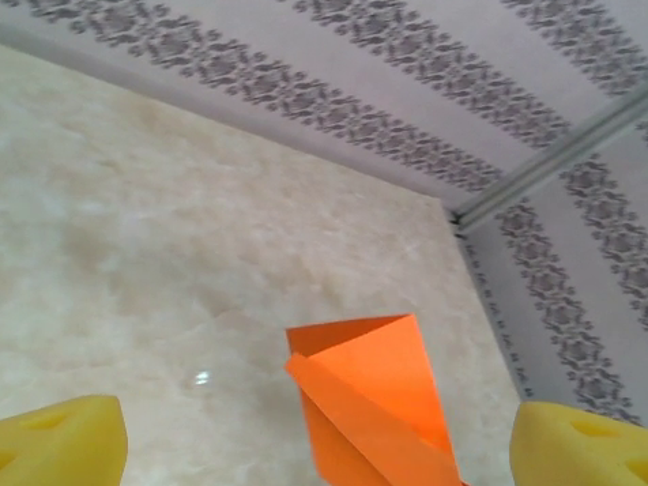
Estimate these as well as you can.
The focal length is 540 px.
Operator: Depth check: which is nearer the camera, the point at <89, 164> or the orange dart at pixel <379, 421>?
Robot: the orange dart at pixel <379, 421>
Operator: Depth of the point at <136, 161> from the viewer? Give it in cm.
Robot: around 52.7 centimetres
Operator: Say the depth of the point at <140, 113>. Give it in cm.
Robot: around 56.5 centimetres
Operator: What's the depth to the point at <125, 142>? Give it in cm.
Robot: around 53.0 centimetres
Operator: camera to the point at <234, 470> distance pls
Give it in cm.
Robot: around 43.4 centimetres
Operator: Roughly how far is the orange dart at pixel <379, 421> from the point at <15, 444> in the actual scene? Give it in cm.
Robot: around 23.1 centimetres
Operator: Any idea how far the point at <320, 263> is from the point at <89, 164>? Give it in cm.
Robot: around 27.8 centimetres
